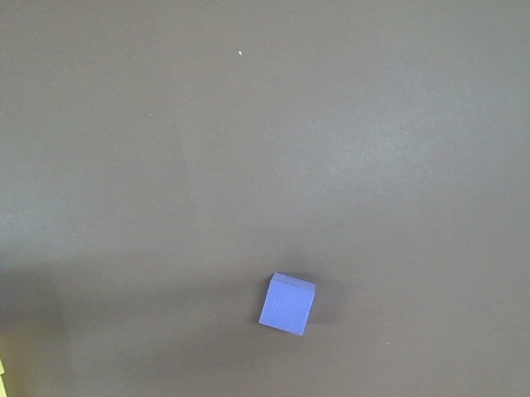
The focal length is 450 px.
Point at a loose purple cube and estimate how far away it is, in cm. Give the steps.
Pixel: (285, 303)
Endpoints: (280, 329), (295, 277)
Size in the image = √((295 - 280)² + (329 - 277)²) = 54 px
True size ≈ 7.1 cm
Depth = focal length × true size / size in the image = 450 × 7.1 / 54 = 59.2 cm
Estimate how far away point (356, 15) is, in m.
0.584
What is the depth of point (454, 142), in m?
0.598
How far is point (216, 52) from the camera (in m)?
0.596
